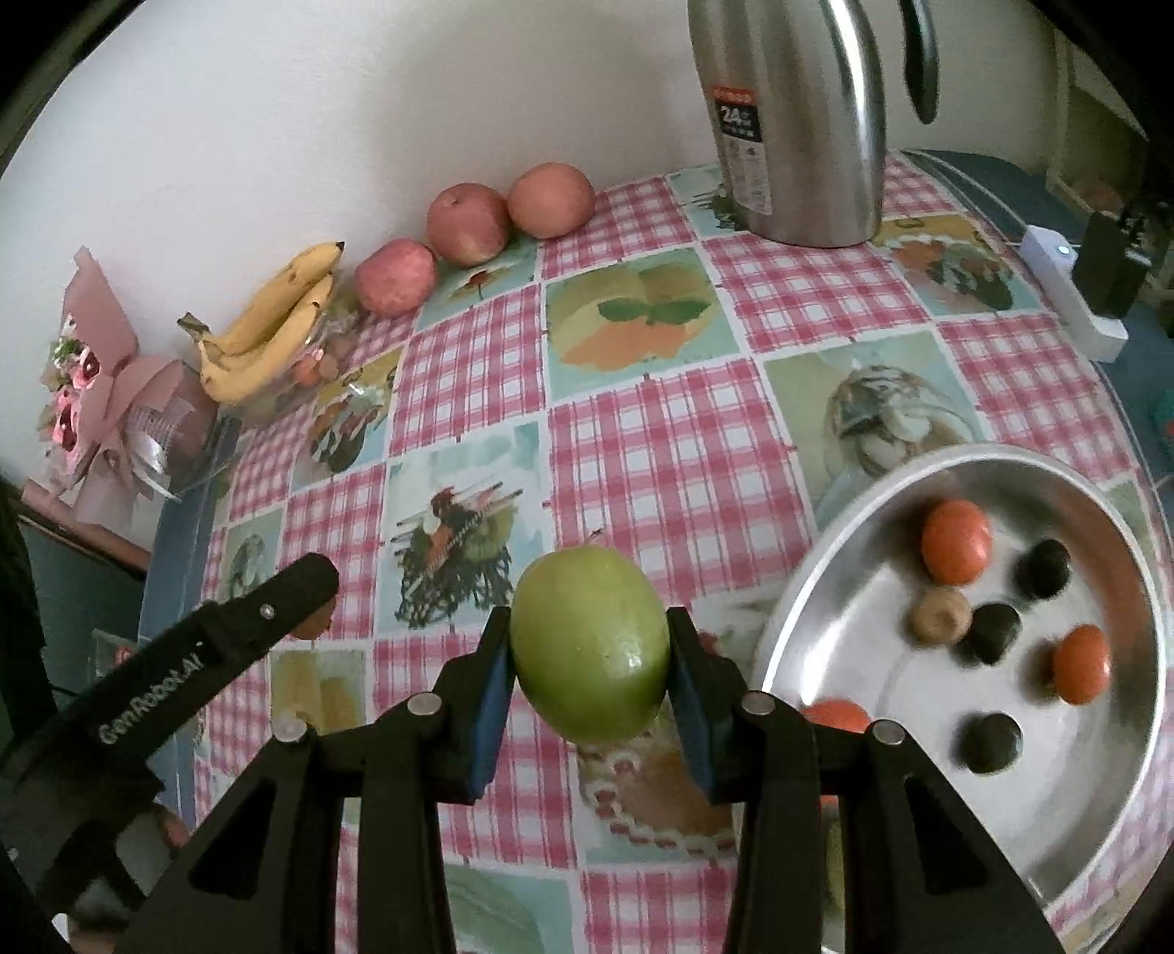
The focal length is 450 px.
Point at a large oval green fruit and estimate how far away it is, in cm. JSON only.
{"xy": [588, 630], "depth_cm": 9.2}
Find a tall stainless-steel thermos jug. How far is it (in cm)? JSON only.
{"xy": [780, 183], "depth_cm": 21.4}
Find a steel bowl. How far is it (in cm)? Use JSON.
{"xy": [837, 634], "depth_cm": 16.0}
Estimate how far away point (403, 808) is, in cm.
4.9
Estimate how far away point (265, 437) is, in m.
0.390
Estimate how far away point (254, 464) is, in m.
0.373
